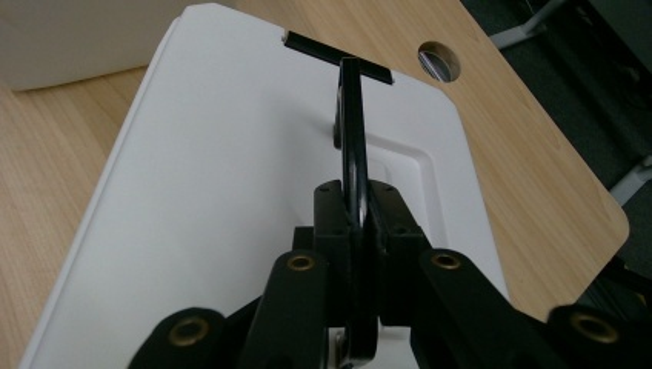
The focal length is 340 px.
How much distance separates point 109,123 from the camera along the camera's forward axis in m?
0.228

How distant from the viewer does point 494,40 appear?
134.5 centimetres

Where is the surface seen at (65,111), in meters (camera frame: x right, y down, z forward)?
(-0.175, -0.049, 0.223)

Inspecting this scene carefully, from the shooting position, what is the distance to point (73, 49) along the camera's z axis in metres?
0.205

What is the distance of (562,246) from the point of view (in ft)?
1.003

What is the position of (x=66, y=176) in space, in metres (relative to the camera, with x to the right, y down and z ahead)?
(-0.164, -0.005, 0.210)

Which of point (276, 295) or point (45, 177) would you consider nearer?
point (276, 295)

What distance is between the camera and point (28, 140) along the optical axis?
0.691 feet

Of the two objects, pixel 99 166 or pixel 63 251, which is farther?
pixel 99 166

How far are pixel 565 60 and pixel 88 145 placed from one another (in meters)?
1.829

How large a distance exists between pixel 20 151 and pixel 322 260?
23.7 cm

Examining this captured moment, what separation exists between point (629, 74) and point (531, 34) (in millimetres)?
568

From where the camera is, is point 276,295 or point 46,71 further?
point 46,71

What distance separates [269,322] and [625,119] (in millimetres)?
1965

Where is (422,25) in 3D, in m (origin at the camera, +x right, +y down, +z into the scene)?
(0.102, -0.167, 0.350)

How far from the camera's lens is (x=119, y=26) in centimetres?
20.8

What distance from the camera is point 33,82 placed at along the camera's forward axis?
21.2 centimetres

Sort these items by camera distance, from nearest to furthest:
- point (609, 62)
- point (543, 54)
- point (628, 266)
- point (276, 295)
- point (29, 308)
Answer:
point (276, 295), point (29, 308), point (628, 266), point (543, 54), point (609, 62)

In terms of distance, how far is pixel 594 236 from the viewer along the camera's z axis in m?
0.322

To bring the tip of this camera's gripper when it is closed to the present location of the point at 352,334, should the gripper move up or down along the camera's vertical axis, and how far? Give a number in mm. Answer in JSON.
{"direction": "down", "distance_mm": 31}

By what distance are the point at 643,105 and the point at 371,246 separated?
209.5 centimetres

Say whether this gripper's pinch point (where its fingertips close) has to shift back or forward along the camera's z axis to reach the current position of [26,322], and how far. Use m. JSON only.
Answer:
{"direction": "forward", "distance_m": 0.070}

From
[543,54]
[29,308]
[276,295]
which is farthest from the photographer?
[543,54]

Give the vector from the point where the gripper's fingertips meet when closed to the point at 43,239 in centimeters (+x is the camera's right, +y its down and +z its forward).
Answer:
(-17.5, 2.6, 8.4)

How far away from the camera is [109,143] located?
224 millimetres

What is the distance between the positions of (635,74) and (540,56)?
51.6 cm

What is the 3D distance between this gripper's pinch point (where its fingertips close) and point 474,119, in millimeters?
264
